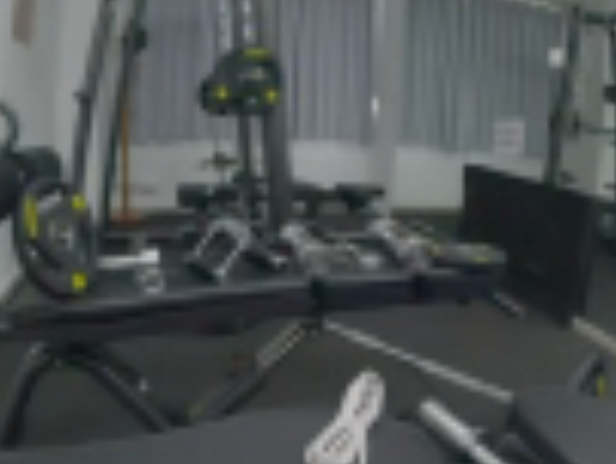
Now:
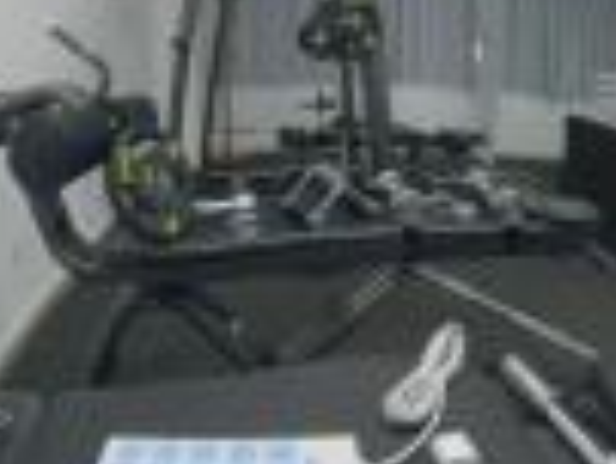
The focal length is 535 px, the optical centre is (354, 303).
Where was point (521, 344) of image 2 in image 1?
[433, 391]
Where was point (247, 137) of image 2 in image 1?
[144, 196]
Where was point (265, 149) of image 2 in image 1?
[163, 209]
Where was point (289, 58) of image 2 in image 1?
[188, 114]
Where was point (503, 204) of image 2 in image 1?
[409, 252]
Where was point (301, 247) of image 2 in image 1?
[209, 302]
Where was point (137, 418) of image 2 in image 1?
out of view
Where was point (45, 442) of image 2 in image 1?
out of view
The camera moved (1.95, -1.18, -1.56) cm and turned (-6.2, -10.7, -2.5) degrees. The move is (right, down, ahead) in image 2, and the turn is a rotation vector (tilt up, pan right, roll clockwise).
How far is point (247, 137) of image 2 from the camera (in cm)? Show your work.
Same point in image 1: (144, 196)
Lens distortion: too large to triangulate
Estimated depth ≈ 460.9 cm
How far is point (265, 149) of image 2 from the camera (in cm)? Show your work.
Same point in image 1: (163, 209)
Lens distortion: too large to triangulate
Estimated depth ≈ 468.1 cm
